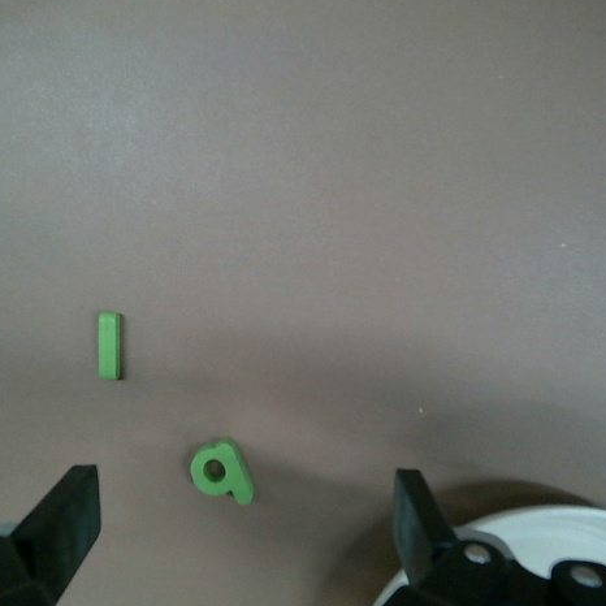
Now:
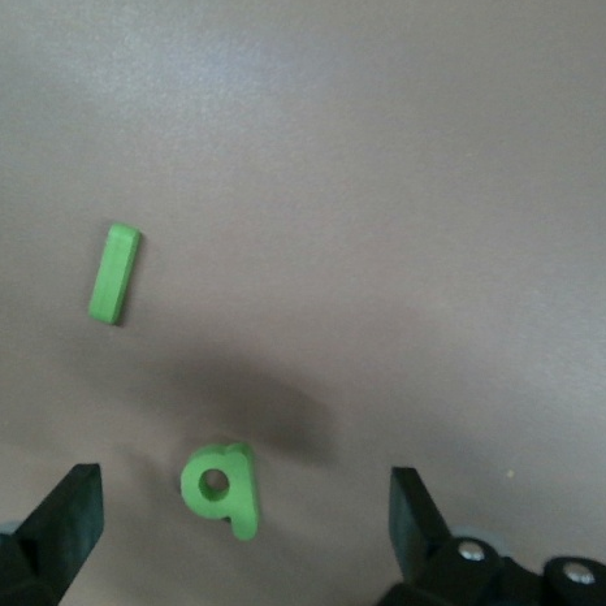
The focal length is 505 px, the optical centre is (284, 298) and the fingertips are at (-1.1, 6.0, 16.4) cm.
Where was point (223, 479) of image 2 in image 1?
[220, 465]
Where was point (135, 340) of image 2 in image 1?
[136, 386]
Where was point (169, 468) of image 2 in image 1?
[179, 466]
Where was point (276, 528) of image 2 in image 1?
[267, 492]
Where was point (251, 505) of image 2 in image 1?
[244, 480]
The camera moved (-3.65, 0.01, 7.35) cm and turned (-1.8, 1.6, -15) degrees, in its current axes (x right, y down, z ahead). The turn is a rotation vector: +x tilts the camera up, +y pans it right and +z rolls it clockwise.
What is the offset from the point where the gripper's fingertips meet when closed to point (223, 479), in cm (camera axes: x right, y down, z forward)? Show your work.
Same point in image 1: (220, 465)
Lens distortion: small
Without the rotation = (220, 465) rotated by (1.8, -1.6, 15) degrees = (168, 425)
Disparity in x = 168 - 223 = -55 px
Pixels from centre = 168 - 284 = -116 px
Depth = (focal length * move right - pixels from centre * move ahead) / disparity = (505 * (-3.65) - (-116) * 7.35) / (-55) = (-1843.25 - (-852.6)) / (-55) = -990.65 / (-55) = 18.0 cm
Right of the camera = (x - centre x) * depth / focal length = (223 - 284) * 18.0 / 505 = -2.2 cm
Down from the camera = (y - centre y) * depth / focal length = (479 - 298) * 18.0 / 505 = 6.5 cm
From the fingertips = (right, down, depth) - fingertips = (-2.2, 6.5, 18.0) - (-1.1, 6.0, 16.4) = (-1.1, 0.5, 1.6) cm
Between the fingers? maybe
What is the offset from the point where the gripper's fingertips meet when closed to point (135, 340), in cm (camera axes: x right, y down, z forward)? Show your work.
Same point in image 1: (136, 386)
Lens distortion: small
Without the rotation = (136, 386) rotated by (1.8, -1.6, 15) degrees = (105, 327)
Disparity in x = 105 - 135 = -30 px
Pixels from centre = 105 - 284 = -179 px
Depth = (focal length * move right - pixels from centre * move ahead) / disparity = (505 * (-3.65) - (-179) * 7.35) / (-30) = (-1843.25 - (-1315.65)) / (-30) = -527.6 / (-30) = 17.6 cm
Right of the camera = (x - centre x) * depth / focal length = (135 - 284) * 17.6 / 505 = -5.2 cm
Down from the camera = (y - centre y) * depth / focal length = (340 - 298) * 17.6 / 505 = 1.5 cm
From the fingertips = (right, down, depth) - fingertips = (-5.2, 1.5, 17.6) - (-1.1, 6.0, 16.4) = (-4.1, -4.5, 1.2) cm
Between the fingers? no
